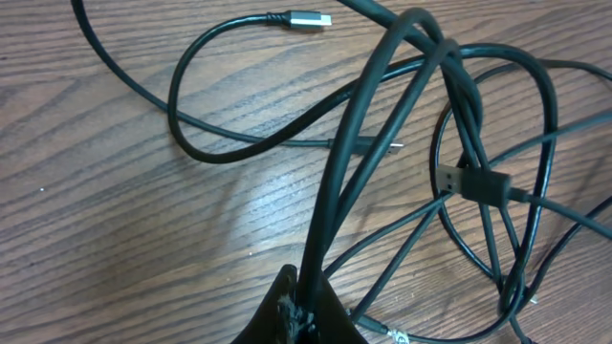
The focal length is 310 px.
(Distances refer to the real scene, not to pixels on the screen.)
Between the spot at column 410, row 304 and the spot at column 535, row 95, the distance is 21.0 centimeters.
Seen from the camera, of the spot at column 243, row 241 and the spot at column 594, row 64 the further one is the spot at column 594, row 64.
In camera coordinates, the spot at column 436, row 214 has a depth of 22.7 centimeters.
The depth of the spot at column 501, row 126 is 25.3 centimeters.
Between the spot at column 410, row 304 and the spot at column 316, row 301, the greater distance from the camera belongs to the spot at column 410, row 304.
From where the picture was taken, the spot at column 535, row 95 is about 26.7 centimeters away.
